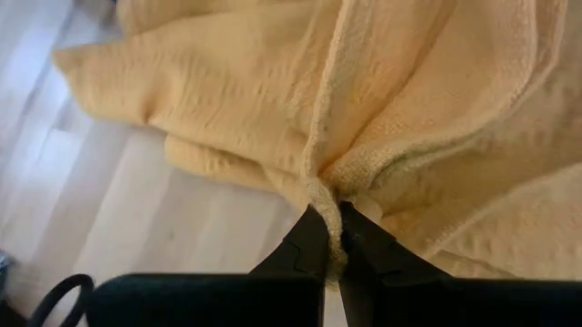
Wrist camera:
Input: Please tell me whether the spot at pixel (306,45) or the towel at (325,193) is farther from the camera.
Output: The spot at pixel (306,45).
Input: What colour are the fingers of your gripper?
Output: They are black.
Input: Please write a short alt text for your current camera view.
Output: A robot gripper pinching a rumpled piece of fabric over a pale striped surface.
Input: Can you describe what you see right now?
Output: My black gripper is pinching a fold of a crumpled, pale yellow-orange cloth that lies on a light surface with wood-like stripes.
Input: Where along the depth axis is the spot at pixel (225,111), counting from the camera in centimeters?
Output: Approx. 17.5 cm.
